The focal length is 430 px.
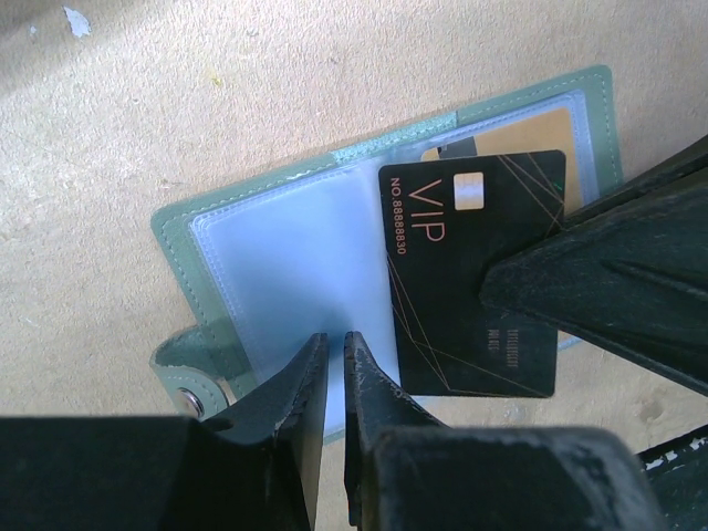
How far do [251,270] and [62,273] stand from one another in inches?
2.23

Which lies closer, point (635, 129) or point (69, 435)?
point (69, 435)

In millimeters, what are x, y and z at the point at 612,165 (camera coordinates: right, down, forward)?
(96, -39, 162)

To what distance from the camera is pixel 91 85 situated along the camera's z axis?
0.118m

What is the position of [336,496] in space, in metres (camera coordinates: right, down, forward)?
(-0.010, 0.095, 0.179)

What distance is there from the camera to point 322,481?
175mm

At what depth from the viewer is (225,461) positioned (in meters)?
0.042

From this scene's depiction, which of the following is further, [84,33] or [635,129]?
[635,129]

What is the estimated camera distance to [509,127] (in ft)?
0.485

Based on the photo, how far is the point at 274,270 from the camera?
14.1 cm

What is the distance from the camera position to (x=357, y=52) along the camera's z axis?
5.16 inches

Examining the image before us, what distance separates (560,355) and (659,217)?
0.095 metres

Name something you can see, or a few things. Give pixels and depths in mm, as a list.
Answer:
- card holder [177,238]: 135 mm
- dark credit card [443,242]: 138 mm

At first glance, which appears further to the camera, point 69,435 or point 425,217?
point 425,217

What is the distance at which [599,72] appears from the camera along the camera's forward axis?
15.0 cm

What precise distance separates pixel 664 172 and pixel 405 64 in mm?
81

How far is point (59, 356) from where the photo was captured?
13.7 cm

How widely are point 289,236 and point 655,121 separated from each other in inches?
5.67
